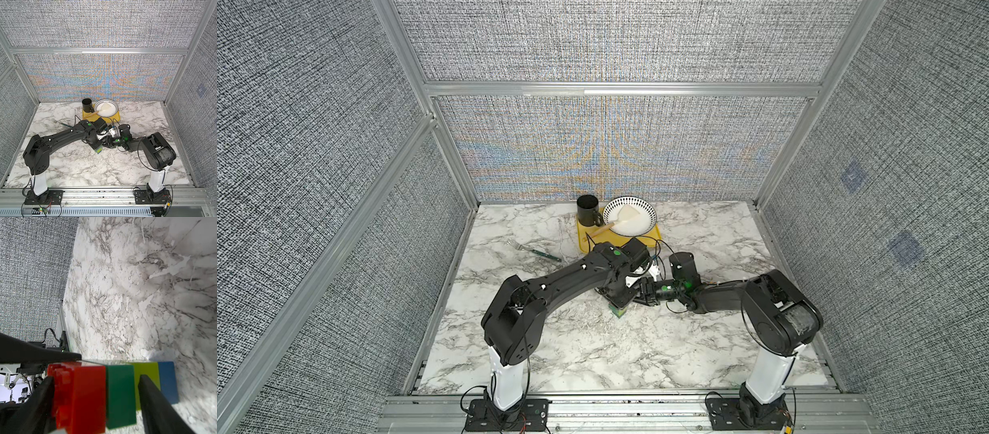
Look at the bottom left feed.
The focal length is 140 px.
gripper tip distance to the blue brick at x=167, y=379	0.066 m
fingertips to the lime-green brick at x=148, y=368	0.046 m
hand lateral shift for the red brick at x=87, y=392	0.005 m to the left
